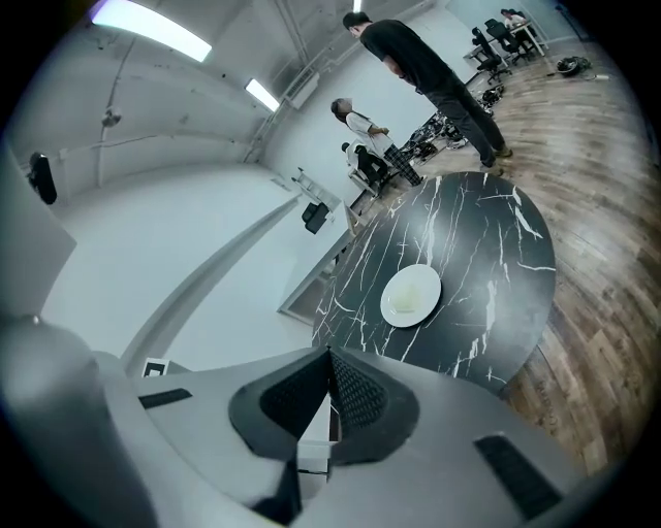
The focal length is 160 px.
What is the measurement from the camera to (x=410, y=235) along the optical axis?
439 mm

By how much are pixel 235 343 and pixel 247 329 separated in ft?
0.495

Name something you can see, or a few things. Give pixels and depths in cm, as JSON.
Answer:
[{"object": "plate", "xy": [412, 295], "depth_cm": 31.9}]

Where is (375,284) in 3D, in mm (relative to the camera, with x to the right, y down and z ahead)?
(134, 54, 461)

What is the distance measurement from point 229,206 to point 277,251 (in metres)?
0.895

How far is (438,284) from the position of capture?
27.3 centimetres

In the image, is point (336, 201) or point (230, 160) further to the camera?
point (336, 201)

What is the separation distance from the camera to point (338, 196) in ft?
13.748

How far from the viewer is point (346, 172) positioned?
379.0 cm

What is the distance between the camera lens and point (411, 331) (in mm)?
275

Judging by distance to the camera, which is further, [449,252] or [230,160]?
[230,160]

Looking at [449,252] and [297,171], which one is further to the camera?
[297,171]

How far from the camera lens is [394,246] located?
0.484 meters

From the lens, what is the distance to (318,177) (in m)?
3.955

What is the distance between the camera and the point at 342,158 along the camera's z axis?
11.796 feet

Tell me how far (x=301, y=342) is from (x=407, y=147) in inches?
159.56

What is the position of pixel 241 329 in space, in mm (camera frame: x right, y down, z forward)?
(-691, 485, 1057)

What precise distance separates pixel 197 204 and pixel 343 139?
3.656 meters
